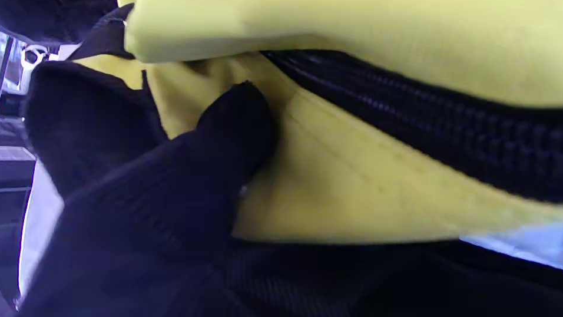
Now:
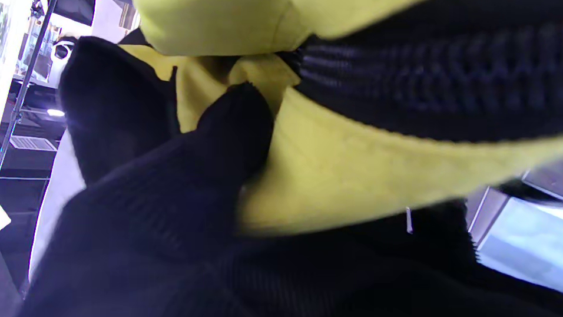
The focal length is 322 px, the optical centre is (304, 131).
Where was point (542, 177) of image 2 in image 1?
hidden
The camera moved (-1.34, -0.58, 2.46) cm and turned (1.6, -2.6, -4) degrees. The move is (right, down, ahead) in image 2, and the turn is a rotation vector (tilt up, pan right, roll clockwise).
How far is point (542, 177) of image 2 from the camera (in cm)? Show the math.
Match in image 1: hidden, so can't triangulate
Depth by eye ≈ 39.5 cm
